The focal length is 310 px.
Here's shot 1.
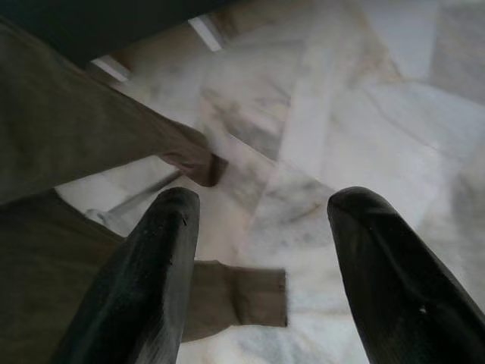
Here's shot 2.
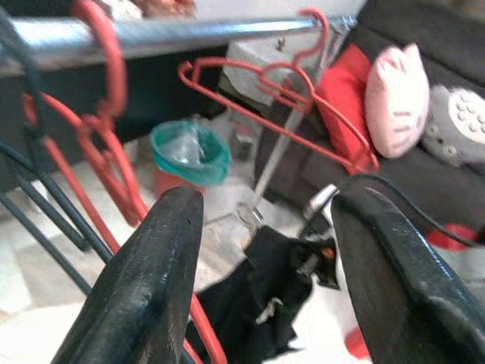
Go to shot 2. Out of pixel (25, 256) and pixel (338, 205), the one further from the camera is pixel (25, 256).
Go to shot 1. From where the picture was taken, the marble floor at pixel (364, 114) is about 74.2cm away.
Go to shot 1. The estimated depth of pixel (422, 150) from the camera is 66.4cm.
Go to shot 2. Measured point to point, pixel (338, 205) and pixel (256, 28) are 21.2cm apart.
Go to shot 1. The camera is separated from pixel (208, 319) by 56.8cm.
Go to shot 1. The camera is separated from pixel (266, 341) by 69.7cm.
